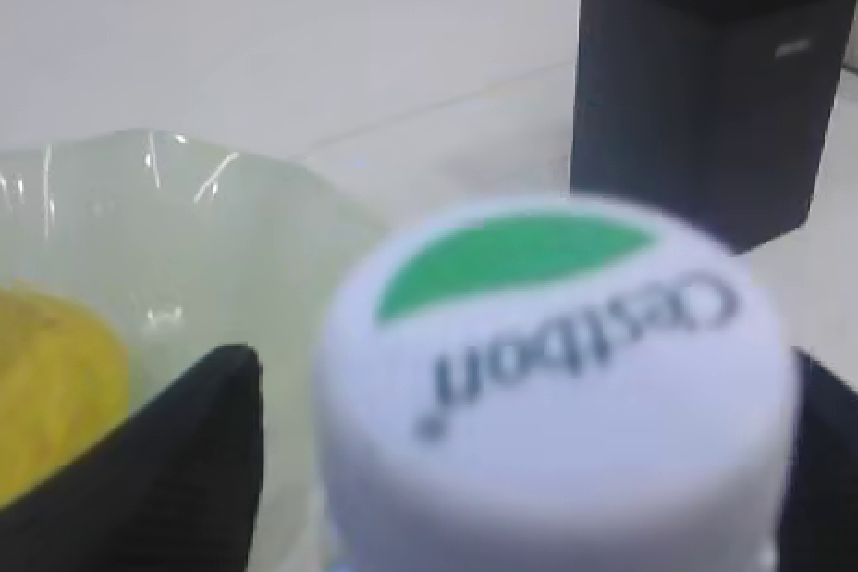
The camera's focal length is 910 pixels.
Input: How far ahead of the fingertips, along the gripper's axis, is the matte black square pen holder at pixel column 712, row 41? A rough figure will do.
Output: 19 centimetres or so.
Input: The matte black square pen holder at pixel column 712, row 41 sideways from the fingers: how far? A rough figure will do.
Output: 7 centimetres right, more or less.
